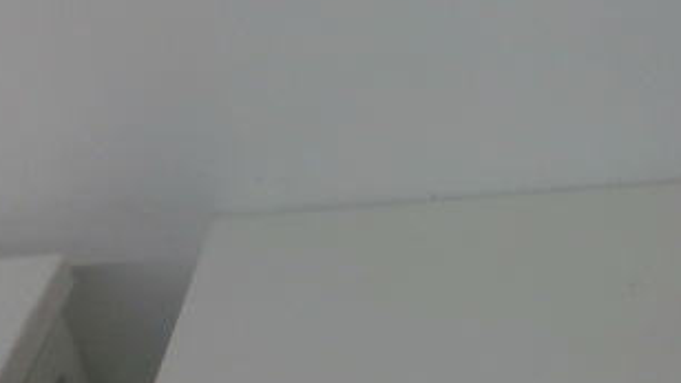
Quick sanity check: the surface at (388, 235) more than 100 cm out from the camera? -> No
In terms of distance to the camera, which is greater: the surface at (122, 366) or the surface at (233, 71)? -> The surface at (122, 366)
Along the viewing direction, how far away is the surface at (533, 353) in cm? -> Around 55.2 cm
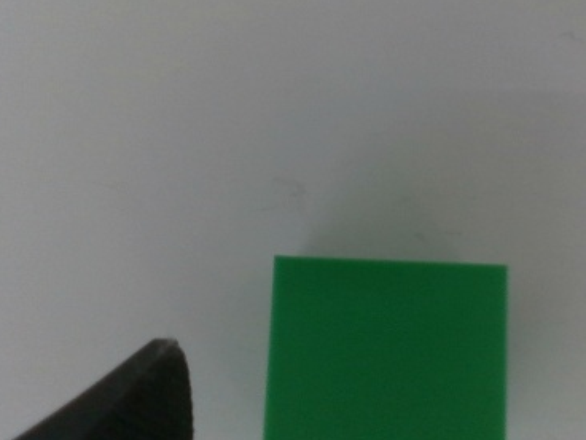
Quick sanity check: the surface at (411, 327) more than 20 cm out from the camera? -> No
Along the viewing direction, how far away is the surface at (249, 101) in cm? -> Around 20.3 cm
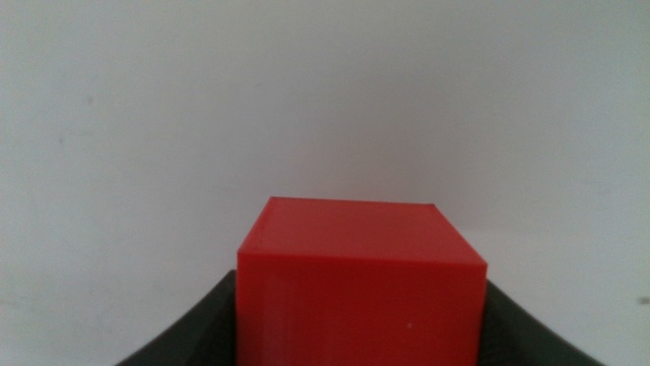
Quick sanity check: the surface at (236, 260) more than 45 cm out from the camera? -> No
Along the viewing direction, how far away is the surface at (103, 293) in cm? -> Around 18.8 cm
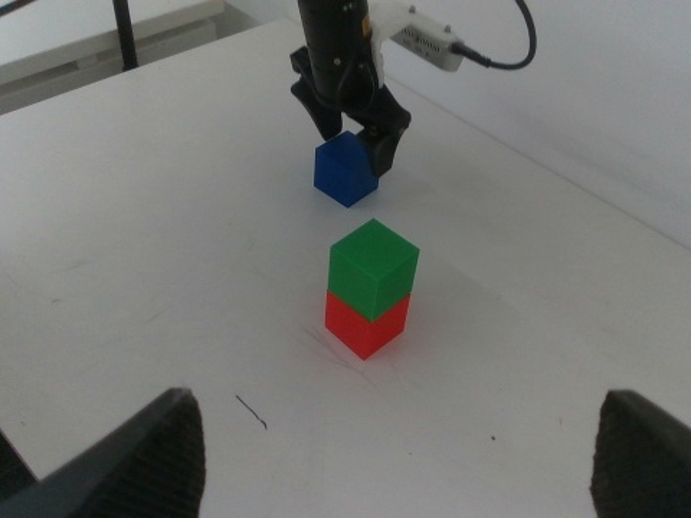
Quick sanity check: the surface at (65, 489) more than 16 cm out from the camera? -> No
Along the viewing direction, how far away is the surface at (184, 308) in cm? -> Around 58.7 cm
